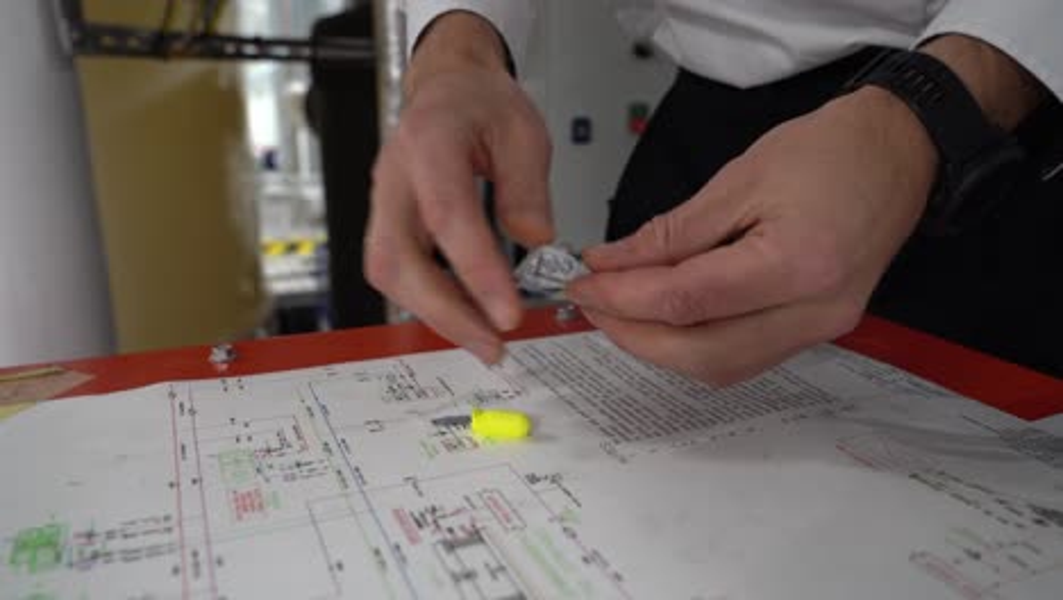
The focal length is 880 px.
Prompt: What's the camera depth reading for the black digital watch (cm)? Answer in JSON.
Response: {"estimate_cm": 30.5}

Prompt: What is the Euclidean distance between the point at x=889, y=189 and the black digital watch at x=952, y=137 (cm)? Answer in JSON.
Response: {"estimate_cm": 3.2}

Prompt: depth of the point at x=889, y=189
Give it in cm. Answer in JSON.
Response: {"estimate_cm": 30.0}

Prompt: Give me the direct distance from the point at x=419, y=169 to the point at x=734, y=330. Give it in cm. Answer in JSON.
Response: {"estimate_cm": 12.9}

Prompt: The point at x=734, y=330 closer than 40 centimetres to the lens? Answer in JSON.
Response: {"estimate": true}

Prompt: How far is the point at x=823, y=248 from where the picture was taken (cm)? Answer in JSON.
Response: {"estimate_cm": 29.0}

Prompt: How far is the point at x=419, y=169 from me, looking through this camera (cm)? Answer in JSON.
Response: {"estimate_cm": 32.0}

